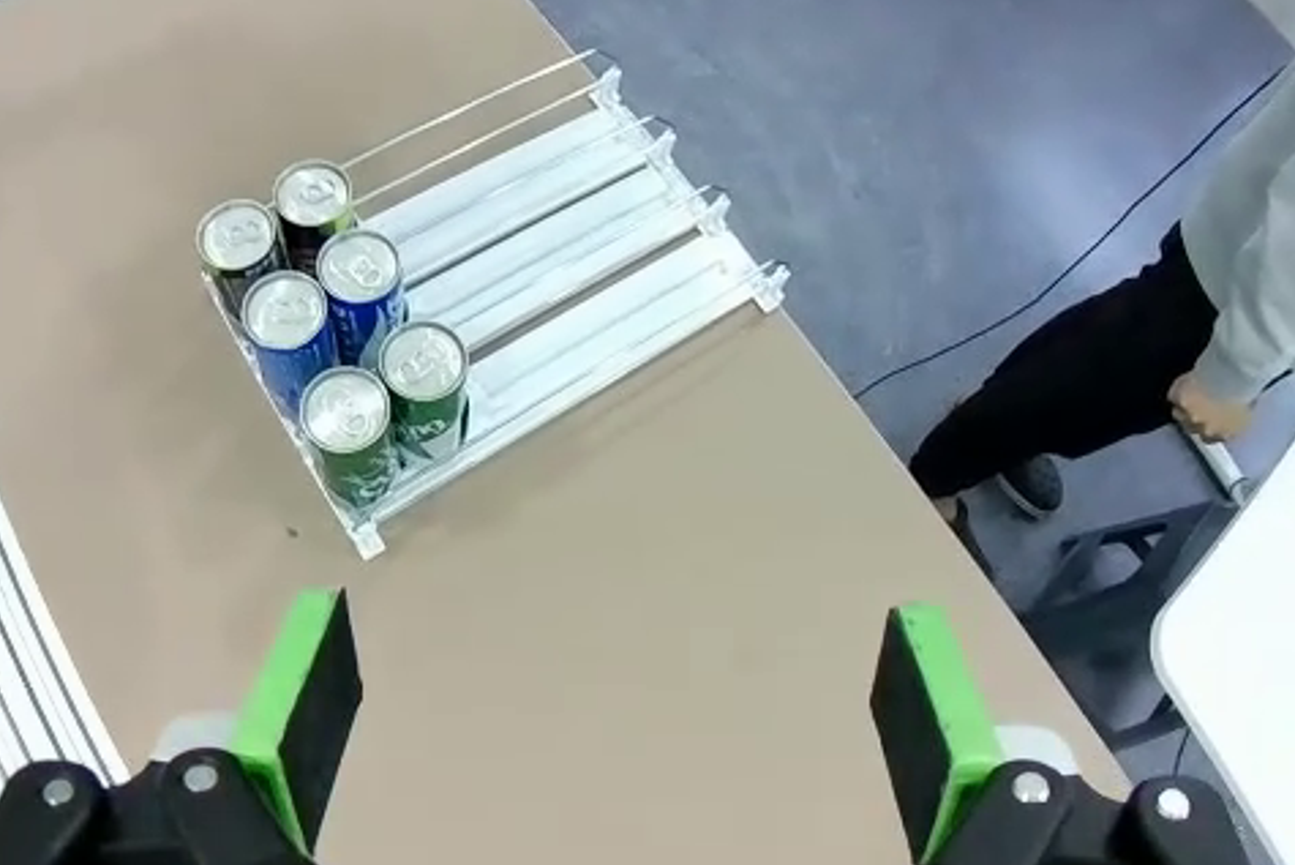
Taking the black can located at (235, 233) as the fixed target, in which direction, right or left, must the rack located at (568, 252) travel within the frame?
Left

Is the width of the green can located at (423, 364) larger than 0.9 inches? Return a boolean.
True

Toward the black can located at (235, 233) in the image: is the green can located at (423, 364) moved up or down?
Up

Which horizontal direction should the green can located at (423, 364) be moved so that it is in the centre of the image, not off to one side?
Right

